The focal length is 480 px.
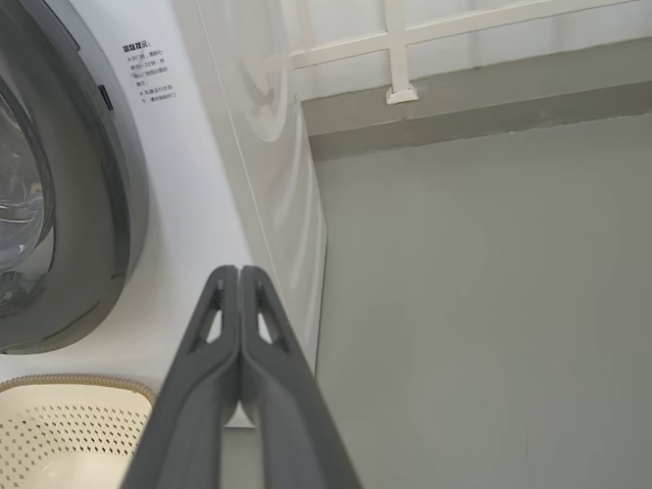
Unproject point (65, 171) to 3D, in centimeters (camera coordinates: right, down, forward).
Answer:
(-20.0, -5.6, 33.9)

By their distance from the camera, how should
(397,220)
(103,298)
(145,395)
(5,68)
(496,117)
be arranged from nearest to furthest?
(5,68) < (103,298) < (145,395) < (397,220) < (496,117)

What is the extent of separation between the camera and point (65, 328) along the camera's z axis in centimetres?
43.1

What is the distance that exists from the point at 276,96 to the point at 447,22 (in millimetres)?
660

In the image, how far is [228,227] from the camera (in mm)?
404

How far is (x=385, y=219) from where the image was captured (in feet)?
3.074

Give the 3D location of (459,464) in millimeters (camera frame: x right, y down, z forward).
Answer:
(134, 226, 548)

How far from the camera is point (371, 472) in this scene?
0.551 m

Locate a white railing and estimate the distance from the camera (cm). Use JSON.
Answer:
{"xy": [482, 18], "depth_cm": 104.9}

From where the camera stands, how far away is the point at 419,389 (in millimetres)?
628

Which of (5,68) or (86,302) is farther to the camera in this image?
(86,302)

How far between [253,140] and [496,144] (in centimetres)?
78.5

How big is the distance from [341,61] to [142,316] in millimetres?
848

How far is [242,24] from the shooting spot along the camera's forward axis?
17.54 inches

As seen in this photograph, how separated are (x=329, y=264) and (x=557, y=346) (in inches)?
13.55

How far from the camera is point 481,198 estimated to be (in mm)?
943

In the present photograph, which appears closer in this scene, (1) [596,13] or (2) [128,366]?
(2) [128,366]

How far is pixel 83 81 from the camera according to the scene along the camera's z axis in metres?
0.298
